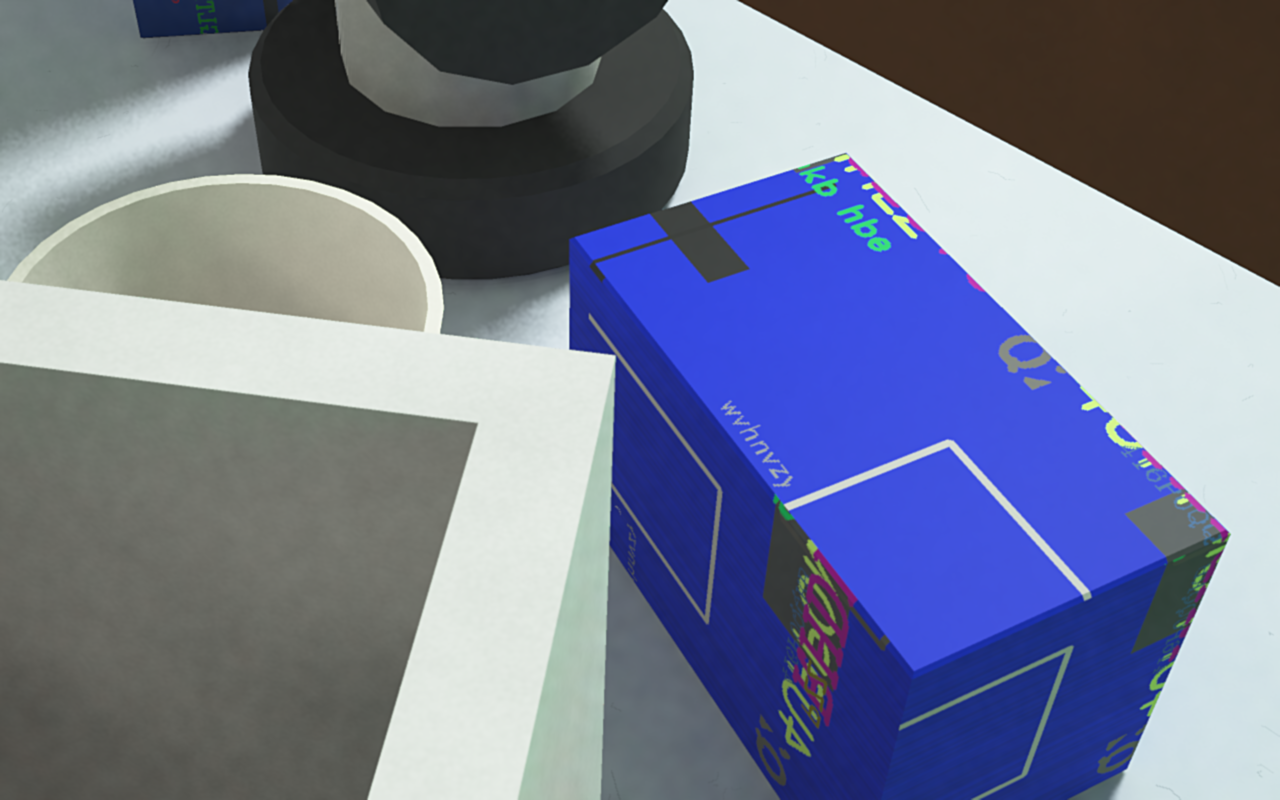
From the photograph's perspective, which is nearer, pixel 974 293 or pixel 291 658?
pixel 291 658

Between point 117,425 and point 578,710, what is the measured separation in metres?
0.07

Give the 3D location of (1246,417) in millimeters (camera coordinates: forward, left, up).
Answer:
(434, -158, -5)

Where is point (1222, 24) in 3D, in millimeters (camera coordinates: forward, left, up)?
(702, -246, 159)

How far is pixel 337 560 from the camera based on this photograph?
0.21 meters

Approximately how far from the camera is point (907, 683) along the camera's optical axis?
0.28 metres

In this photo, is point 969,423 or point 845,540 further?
point 969,423

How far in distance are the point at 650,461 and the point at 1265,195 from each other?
47.6 cm

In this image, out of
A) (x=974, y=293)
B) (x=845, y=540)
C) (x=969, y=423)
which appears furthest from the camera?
(x=974, y=293)

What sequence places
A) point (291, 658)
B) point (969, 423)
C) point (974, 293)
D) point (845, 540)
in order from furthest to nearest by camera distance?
1. point (974, 293)
2. point (969, 423)
3. point (845, 540)
4. point (291, 658)

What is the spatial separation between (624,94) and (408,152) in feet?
0.21

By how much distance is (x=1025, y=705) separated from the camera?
0.31 m

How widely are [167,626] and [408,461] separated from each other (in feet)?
0.17

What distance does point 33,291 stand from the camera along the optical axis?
20.0 cm

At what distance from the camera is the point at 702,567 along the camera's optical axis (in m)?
0.34

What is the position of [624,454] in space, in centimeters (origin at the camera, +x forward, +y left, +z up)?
(36.5, 0.3, -1.2)

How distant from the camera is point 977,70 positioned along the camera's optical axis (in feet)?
2.65

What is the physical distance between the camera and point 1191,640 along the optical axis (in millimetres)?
382

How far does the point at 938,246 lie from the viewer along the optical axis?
354mm

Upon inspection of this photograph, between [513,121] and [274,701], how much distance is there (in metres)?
0.25

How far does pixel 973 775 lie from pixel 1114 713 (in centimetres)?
3.6

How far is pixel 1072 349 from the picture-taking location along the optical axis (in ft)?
1.48
